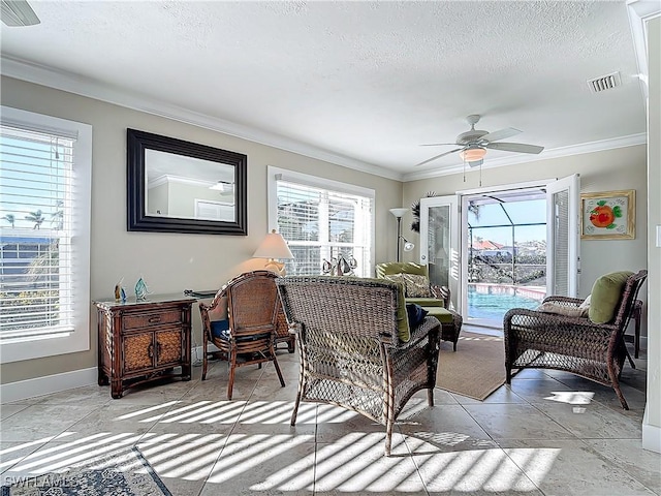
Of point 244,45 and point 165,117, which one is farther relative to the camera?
point 165,117

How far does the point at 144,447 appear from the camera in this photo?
6.96 ft

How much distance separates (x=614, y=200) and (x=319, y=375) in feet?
14.4

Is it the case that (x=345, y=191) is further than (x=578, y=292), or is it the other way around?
(x=345, y=191)

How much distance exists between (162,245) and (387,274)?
9.82 feet

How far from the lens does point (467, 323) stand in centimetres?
605

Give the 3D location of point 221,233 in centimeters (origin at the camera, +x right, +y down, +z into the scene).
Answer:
(-117, -16, 404)

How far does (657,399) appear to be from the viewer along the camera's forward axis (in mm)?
2078

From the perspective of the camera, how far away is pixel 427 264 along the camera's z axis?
244 inches

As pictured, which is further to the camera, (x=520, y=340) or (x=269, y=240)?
(x=269, y=240)

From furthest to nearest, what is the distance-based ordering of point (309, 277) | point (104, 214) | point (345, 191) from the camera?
point (345, 191) > point (104, 214) > point (309, 277)

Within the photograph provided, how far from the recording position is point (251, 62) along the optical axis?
9.05 ft

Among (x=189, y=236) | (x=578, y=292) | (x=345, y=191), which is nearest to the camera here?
(x=189, y=236)

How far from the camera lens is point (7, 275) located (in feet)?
9.04

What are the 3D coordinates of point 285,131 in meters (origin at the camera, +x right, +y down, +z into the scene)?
(-0.52, -1.34, 4.34)

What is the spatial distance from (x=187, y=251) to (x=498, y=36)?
3.17m

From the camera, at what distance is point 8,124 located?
2.73 meters

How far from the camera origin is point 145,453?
2.07 meters

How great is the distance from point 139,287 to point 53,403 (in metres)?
0.98

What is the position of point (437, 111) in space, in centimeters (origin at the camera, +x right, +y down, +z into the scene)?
(104, -133, 367)

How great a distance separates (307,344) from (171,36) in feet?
7.10

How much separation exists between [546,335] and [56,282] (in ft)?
12.8

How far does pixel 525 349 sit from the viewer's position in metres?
3.14
